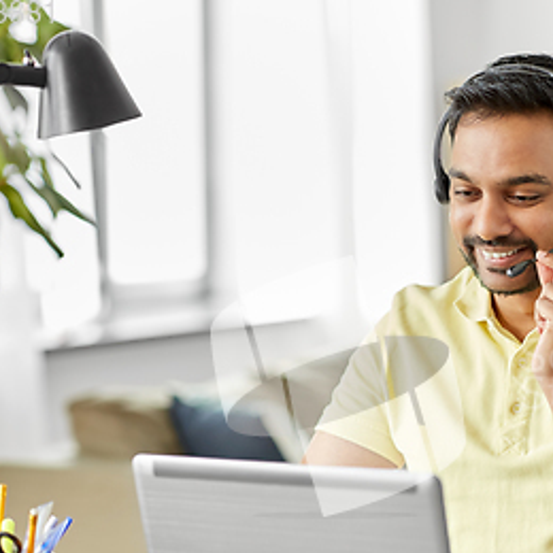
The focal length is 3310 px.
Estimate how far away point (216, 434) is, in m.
6.089
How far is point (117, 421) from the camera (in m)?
6.011
